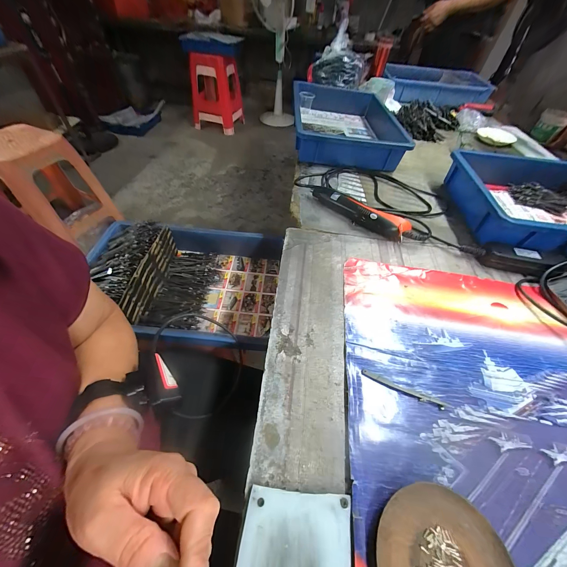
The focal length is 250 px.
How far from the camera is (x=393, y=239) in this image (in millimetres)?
474

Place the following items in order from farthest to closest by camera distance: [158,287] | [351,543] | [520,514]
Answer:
[158,287]
[520,514]
[351,543]

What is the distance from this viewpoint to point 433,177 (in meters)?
0.639

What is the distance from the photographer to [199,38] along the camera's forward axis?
201.7 centimetres

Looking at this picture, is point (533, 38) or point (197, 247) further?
point (533, 38)

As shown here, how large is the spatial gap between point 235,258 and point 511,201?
2.208 ft

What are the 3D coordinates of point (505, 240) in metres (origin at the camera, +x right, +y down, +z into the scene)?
(0.399, -0.078, 0.447)

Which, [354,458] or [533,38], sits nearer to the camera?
[354,458]

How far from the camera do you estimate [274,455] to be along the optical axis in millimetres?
253

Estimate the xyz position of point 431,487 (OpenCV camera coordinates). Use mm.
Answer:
(139, 192, 234)

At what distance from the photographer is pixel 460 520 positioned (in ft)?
0.735

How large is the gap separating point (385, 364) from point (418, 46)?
182.4 centimetres

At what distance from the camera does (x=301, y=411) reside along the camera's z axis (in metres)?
0.281

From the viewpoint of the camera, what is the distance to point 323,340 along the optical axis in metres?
0.337

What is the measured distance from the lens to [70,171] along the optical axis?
4.520ft

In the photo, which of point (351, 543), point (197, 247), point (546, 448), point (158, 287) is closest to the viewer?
point (351, 543)

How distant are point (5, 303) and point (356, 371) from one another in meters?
0.336

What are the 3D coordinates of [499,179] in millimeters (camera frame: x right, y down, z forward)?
(541, -260, 622)

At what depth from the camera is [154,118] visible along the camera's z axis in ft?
6.975

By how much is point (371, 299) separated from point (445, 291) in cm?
13.4

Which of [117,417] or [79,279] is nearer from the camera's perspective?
[117,417]

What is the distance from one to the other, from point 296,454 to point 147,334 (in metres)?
0.327

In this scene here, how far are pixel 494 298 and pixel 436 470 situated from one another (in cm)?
29.2
